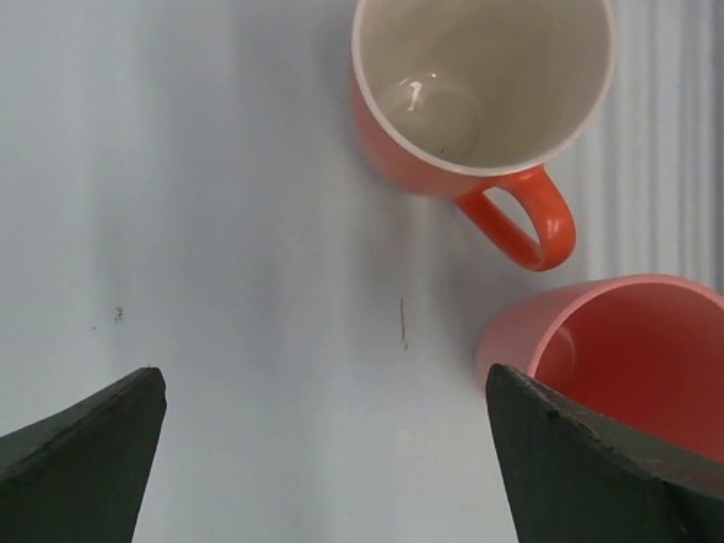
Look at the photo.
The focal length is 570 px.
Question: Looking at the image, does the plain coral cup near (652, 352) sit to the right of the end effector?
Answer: yes

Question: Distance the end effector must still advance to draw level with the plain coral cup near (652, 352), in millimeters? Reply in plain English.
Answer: Roughly 46 mm.

